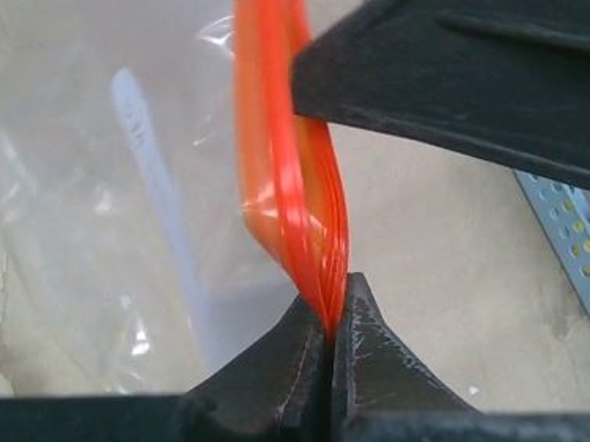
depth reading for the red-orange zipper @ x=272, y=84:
12.7 cm
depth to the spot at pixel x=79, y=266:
34.6 cm
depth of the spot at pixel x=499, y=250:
40.7 cm
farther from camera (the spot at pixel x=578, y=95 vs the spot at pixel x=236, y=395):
the spot at pixel x=578, y=95
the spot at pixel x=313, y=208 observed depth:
12.1 cm
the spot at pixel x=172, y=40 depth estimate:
40.0 cm
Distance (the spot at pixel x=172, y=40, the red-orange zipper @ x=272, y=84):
29.6 cm
